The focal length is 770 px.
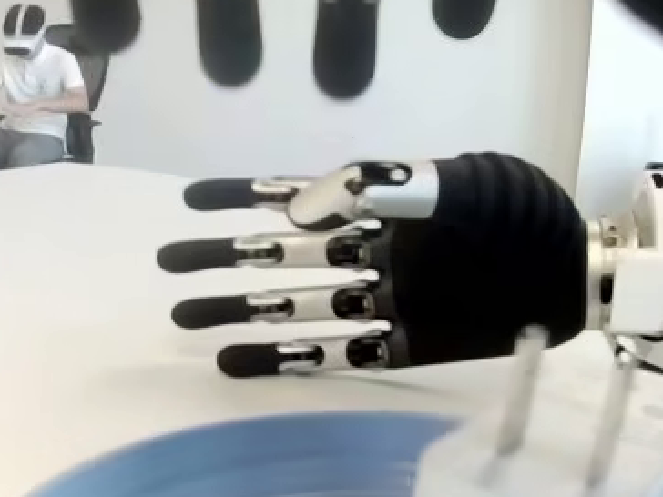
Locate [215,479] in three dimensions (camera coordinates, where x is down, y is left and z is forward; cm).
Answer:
(5.6, 2.8, 17.6)

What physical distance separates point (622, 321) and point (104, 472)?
0.16 m

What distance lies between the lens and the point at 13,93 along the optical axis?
2.76 m

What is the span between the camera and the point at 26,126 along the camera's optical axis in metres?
2.84

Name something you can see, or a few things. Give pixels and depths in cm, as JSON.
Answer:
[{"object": "seated person", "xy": [28, 106], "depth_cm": 279.7}]

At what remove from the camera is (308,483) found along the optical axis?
186 mm

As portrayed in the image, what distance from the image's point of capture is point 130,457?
0.544 feet

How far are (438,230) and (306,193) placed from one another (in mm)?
44

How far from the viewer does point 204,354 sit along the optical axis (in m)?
0.32

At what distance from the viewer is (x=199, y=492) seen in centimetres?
17.2

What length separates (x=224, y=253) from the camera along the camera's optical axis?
288mm

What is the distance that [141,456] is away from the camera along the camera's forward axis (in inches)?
6.62

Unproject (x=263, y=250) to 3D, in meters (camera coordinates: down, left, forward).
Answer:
(0.001, 0.025, 0.283)
